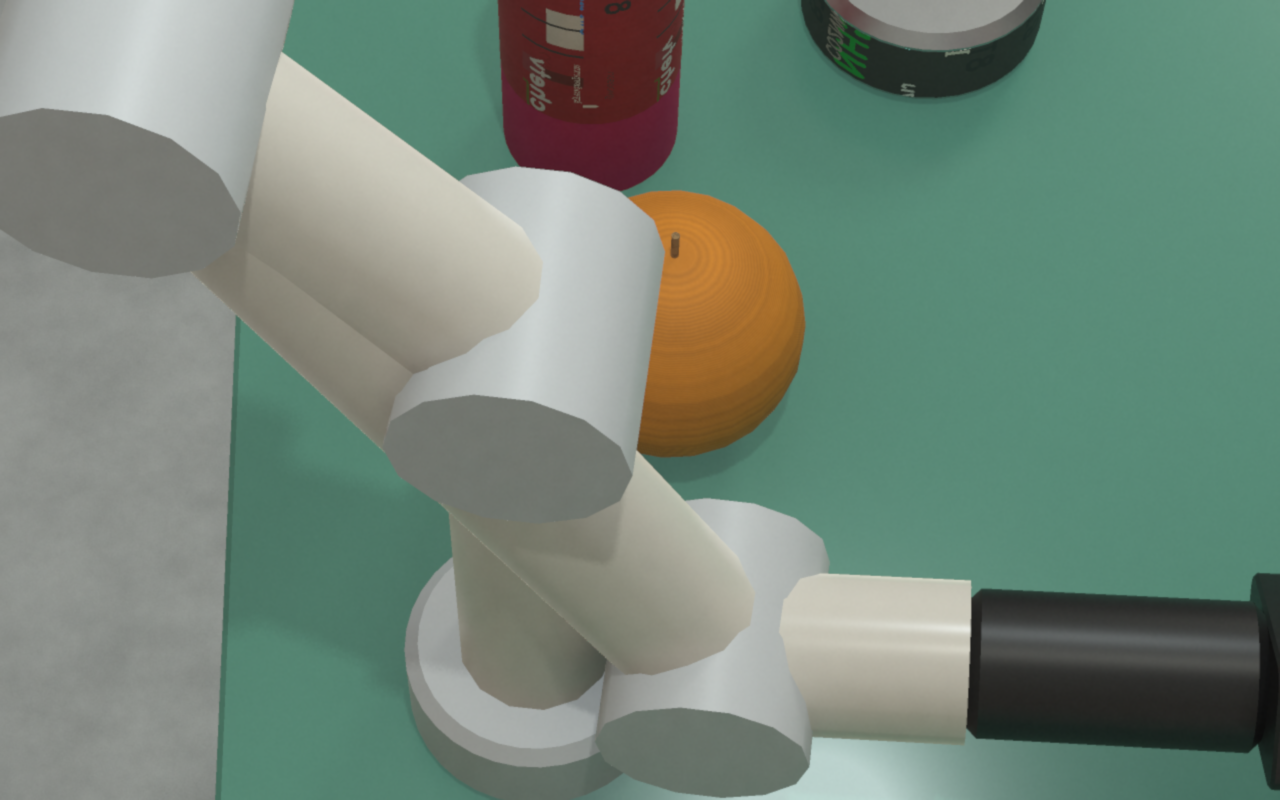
Q1. How much distance separates the camera from the spot at column 76, row 169 in centimetres? Leave out the unit.
A1. 53.2

Q2. I want the one farther from the camera, the spot at column 185, row 351 or the spot at column 990, row 581.
A2. spot at column 185, row 351

Q3. So how far is the spot at column 76, row 169 from the spot at column 990, row 581 in centimetres? Leave out the unit.
A3. 37.6

Q4. what depth is the spot at column 614, row 721 at
[centimetres] Leave out the unit.
A4. 70.5

Q5. Depth to the spot at column 286, row 532, please. [centimetres] Leave out the unit.
A5. 82.1

Q6. Could you check which is nearer to the camera, the spot at column 512, row 334 or the spot at column 65, row 628?
A6. spot at column 512, row 334

